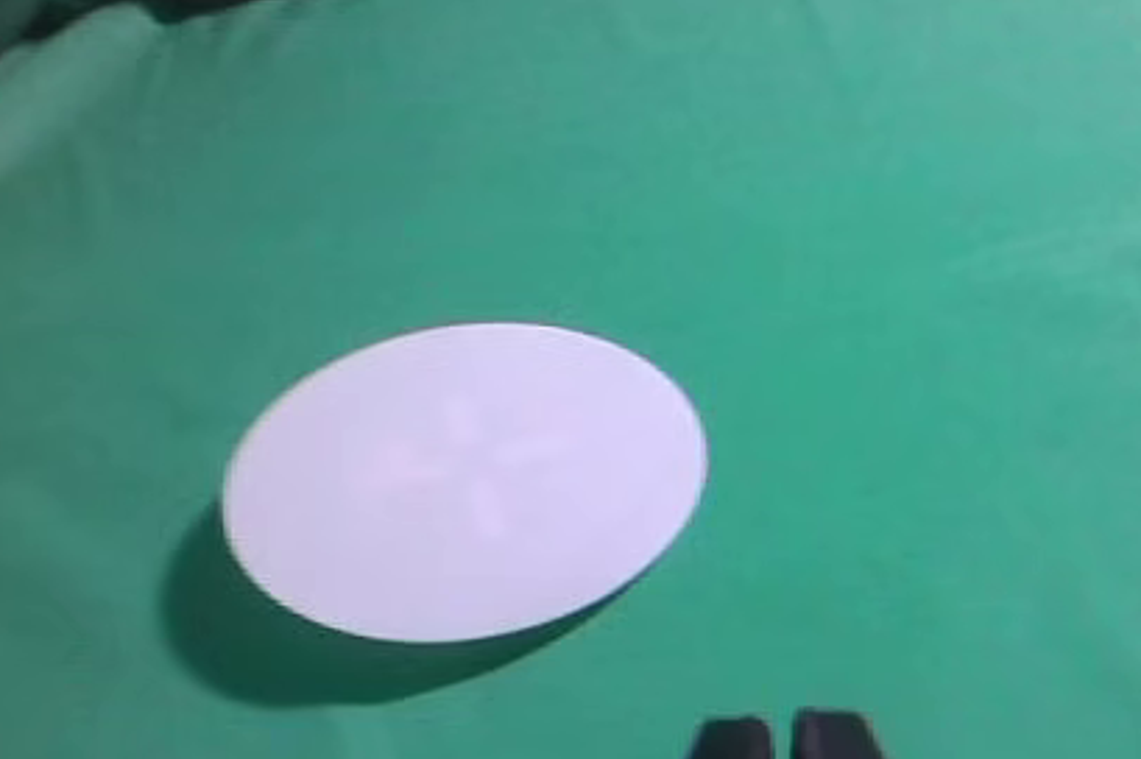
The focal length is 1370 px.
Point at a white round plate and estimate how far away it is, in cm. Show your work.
Location: (472, 478)
Edges: (227, 482), (701, 482)
Span in pixels = 701 - 227 = 474 px
True span ≈ 12.1 cm
Distance = focal length * true span / span in pixels = 1370 * 12.1 / 474 = 35.0 cm
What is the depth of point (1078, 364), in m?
0.360
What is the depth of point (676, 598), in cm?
31.7
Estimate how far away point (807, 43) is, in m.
0.535
